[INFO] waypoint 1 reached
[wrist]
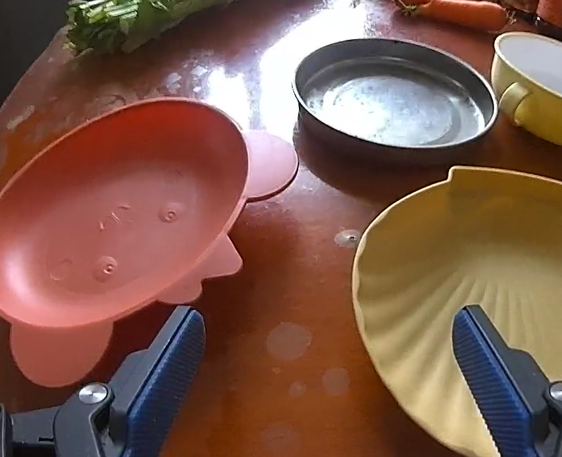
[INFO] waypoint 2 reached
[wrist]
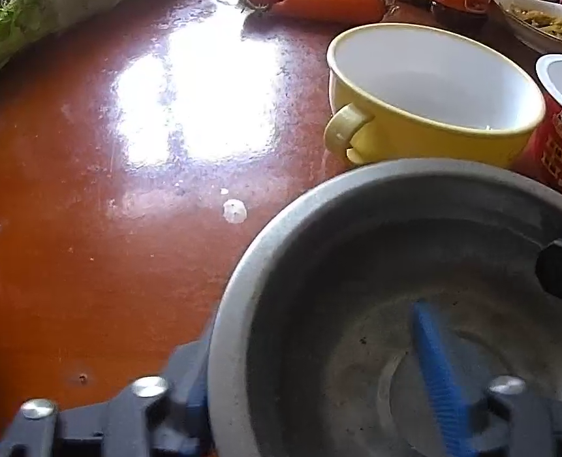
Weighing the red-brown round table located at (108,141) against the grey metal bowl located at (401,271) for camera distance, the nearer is the grey metal bowl.
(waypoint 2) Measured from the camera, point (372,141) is 0.16 m away.
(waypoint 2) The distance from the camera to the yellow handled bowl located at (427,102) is 0.22 m.
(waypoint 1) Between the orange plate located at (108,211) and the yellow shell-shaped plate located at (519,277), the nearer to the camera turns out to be the yellow shell-shaped plate.
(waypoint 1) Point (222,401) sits 0.14 m from the camera.
